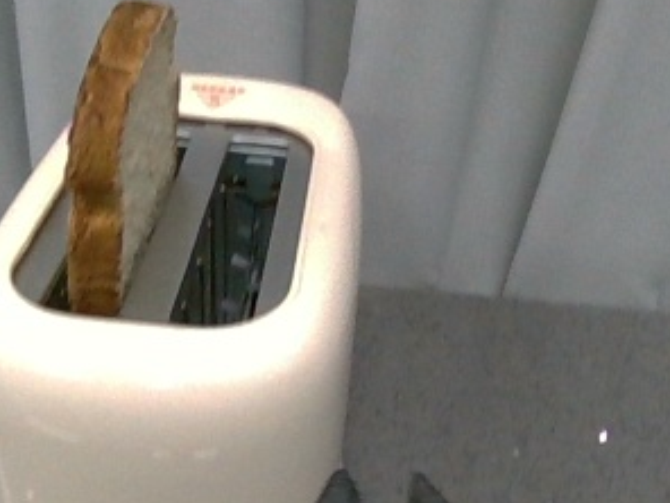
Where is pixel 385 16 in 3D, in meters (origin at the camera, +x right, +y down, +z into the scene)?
(0.026, -0.122, 0.490)

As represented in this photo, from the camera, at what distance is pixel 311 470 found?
0.29m

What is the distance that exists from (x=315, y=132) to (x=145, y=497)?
6.94 inches

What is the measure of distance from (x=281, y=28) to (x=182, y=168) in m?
0.17

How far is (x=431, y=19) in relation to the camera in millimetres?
496

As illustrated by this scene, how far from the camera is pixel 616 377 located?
0.53m

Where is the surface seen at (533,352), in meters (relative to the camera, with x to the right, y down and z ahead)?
(0.118, 0.061, 0.544)

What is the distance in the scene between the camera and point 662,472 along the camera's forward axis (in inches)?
18.28

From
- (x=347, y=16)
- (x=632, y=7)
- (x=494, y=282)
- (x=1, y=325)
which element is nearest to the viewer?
(x=1, y=325)

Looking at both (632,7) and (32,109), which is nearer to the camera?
(632,7)

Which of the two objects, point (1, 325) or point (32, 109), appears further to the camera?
point (32, 109)

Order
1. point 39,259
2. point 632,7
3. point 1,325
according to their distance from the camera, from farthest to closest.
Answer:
point 632,7
point 39,259
point 1,325

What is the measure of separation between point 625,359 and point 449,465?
15.3cm

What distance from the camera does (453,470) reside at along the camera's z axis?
452mm

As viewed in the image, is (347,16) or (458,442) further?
(347,16)

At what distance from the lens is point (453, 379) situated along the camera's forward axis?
1.688 feet

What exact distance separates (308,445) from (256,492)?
0.072 feet

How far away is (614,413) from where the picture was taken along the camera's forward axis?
501mm

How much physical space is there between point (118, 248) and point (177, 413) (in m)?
0.05

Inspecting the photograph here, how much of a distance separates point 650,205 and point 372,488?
24.7cm

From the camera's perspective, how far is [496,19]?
50.9 cm

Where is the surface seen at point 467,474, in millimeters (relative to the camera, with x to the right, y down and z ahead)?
(66, 112, 450)

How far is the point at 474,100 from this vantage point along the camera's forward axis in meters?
0.53
